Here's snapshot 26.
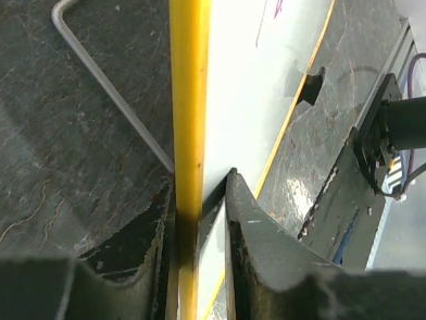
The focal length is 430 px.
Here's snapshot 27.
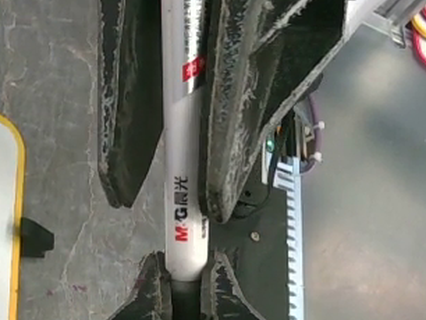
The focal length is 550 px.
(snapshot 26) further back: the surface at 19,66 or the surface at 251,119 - The surface at 19,66
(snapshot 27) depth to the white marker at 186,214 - 0.122 m
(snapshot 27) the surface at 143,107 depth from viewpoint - 0.125 m
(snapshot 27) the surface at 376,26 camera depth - 0.776 m
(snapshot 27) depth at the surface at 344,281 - 0.502 m
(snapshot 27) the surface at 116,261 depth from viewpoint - 0.413 m
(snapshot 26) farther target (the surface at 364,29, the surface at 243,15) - The surface at 364,29
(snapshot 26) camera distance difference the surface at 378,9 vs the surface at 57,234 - 0.421 m
